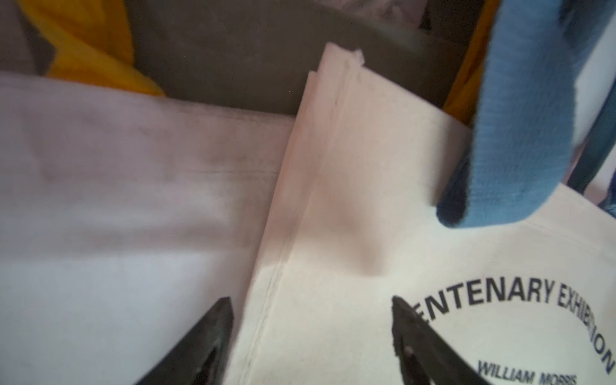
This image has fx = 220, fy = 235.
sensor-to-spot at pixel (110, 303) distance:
10 centimetres
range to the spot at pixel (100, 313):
10 centimetres
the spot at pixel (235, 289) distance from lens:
11 centimetres
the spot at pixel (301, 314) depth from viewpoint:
12 centimetres
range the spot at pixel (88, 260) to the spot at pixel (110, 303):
2 centimetres
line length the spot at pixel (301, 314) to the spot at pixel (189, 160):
9 centimetres
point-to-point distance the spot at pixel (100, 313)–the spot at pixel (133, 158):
7 centimetres
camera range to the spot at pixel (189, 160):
9 centimetres
